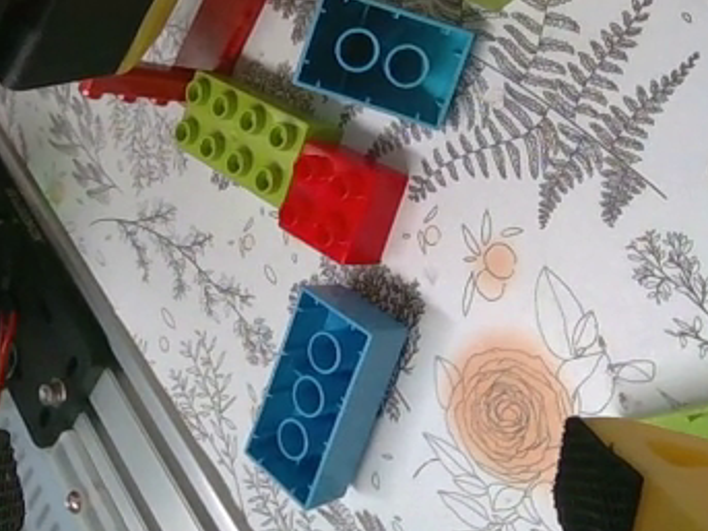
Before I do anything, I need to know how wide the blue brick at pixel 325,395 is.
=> About 1.4 inches
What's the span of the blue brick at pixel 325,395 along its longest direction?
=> About 2.6 inches
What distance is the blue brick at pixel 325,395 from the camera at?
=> About 9.9 inches
